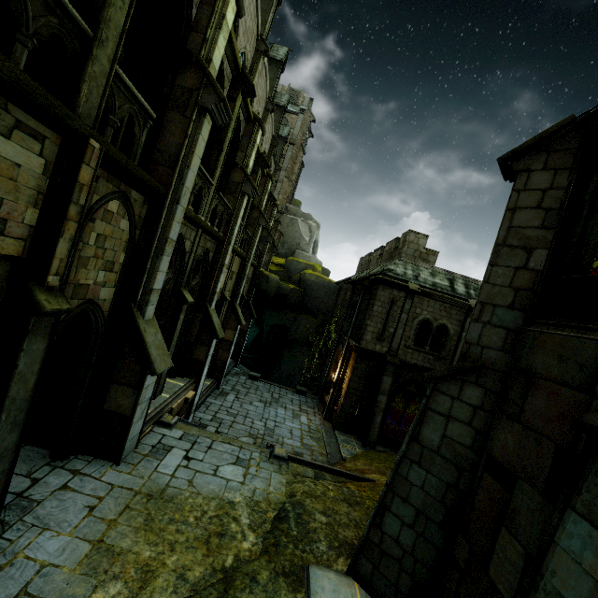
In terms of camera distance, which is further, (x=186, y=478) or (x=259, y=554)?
(x=186, y=478)

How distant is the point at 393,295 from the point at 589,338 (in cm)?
1413

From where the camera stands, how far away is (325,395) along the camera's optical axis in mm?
22188

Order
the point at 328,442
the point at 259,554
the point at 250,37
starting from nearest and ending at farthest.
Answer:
the point at 259,554, the point at 328,442, the point at 250,37

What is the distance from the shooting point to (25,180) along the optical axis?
4055 mm

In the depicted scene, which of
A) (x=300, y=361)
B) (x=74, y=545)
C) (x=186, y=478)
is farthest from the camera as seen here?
(x=300, y=361)

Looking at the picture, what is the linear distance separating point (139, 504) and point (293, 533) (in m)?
3.42

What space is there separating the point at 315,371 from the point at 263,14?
26387 mm

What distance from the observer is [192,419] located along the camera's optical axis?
14.1m

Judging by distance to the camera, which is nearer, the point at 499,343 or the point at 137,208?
the point at 499,343

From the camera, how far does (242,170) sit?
519 inches

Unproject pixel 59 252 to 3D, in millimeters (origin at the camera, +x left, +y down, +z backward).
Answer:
(3748, -723, -4676)

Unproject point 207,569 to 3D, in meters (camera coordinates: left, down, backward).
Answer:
(1.66, 4.92, -5.44)

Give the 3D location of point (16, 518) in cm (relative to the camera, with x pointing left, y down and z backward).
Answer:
(501, 388, -530)

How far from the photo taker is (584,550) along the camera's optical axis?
110 inches

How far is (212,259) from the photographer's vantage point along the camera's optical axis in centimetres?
1308

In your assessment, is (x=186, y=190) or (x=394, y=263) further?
(x=394, y=263)

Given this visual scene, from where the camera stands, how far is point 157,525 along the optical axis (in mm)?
6000

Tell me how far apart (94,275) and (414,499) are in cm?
747

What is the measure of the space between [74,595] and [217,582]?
2.13 metres

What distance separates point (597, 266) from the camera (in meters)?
4.46

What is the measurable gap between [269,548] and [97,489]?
12.7 feet

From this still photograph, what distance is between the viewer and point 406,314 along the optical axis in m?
17.6
